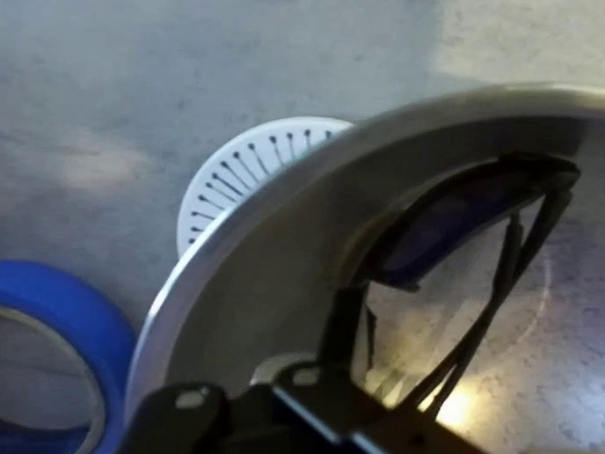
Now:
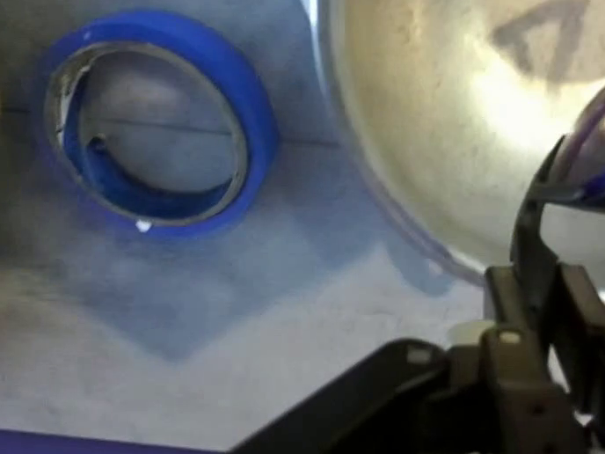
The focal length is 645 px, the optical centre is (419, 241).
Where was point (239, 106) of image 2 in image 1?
[103, 373]
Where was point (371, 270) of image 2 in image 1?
out of view
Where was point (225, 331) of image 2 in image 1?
out of view
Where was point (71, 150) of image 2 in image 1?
out of view
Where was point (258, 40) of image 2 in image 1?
[137, 301]
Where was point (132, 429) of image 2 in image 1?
out of view
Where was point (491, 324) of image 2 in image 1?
on the gripper
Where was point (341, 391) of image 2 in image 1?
on the gripper
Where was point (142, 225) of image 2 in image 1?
out of view
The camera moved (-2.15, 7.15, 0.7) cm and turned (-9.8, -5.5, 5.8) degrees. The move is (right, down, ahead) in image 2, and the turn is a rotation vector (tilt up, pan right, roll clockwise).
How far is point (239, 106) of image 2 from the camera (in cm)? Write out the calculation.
Match in image 1: (103, 373)
Lens distortion: small
Corrected for the turn = (103, 373) rotated by (9.8, 5.5, -5.8) degrees = (191, 284)
Parallax in y = 284 - 106 = 178 px
Pixels from centre = 284 - 241 = 43 px
Depth = (focal length * move down - pixels from centre * move ahead) / parallax = (645 * 7.15 - 43 * 0.7) / 178 = (4611.75 - 30.1) / 178 = 4581.65 / 178 = 25.7 cm
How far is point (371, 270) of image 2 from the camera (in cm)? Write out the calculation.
Match in image 1: out of view, so can't triangulate
Depth ≈ 33.1 cm
